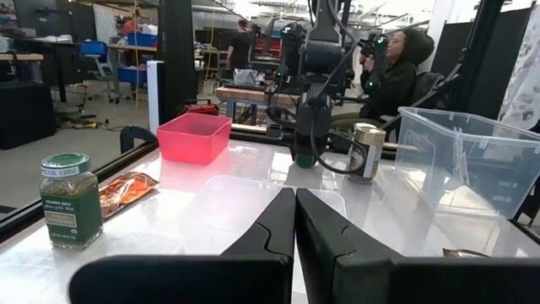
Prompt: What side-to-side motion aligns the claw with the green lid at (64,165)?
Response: left: 0.233 meters

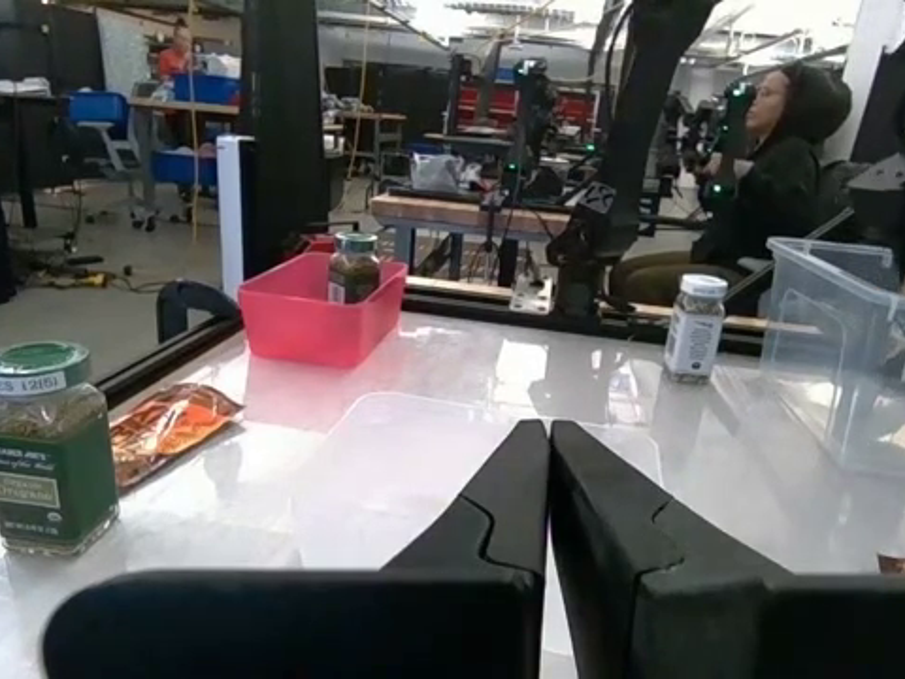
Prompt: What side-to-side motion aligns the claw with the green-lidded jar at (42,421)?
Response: left: 0.234 meters

